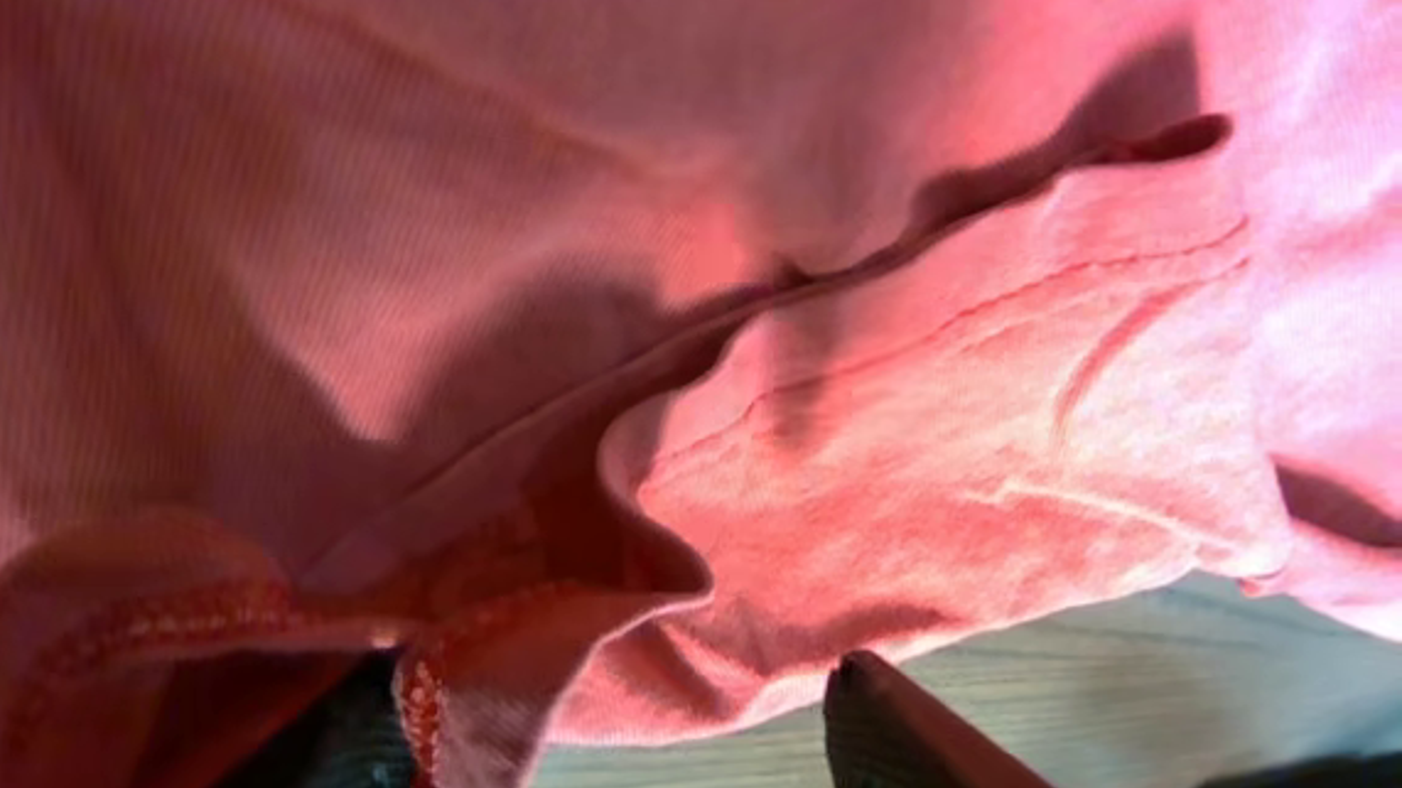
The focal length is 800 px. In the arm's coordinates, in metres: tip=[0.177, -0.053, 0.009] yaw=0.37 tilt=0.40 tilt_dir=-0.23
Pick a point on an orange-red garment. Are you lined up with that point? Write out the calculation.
Orange-red garment: pixel (629, 335)
Going straight down, the gripper lands at: (562, 558)
Gap right in the picture ≈ 0.009 m
Gap up in the picture ≈ 0.036 m
Picture right, in the arm's axes = (cos(yaw), sin(yaw)) = (cos(0.37), sin(0.37)) = (0.932, 0.362)
Picture up, in the arm's axes = (-sin(yaw), cos(yaw)) = (-0.362, 0.932)
Move = gap right · picture right + gap up · picture up = 0.009 · (0.932, 0.362) + 0.036 · (-0.362, 0.932) = (-0.005, 0.037) m
New position = tip + move = (0.177, -0.053) + (-0.005, 0.037) = (0.172, -0.016) m
Length of the move = √((-0.005)² + 0.037²) = 0.037 m
Lined up (within 0.02 m)? 0.037 ≥ 0.02, so no
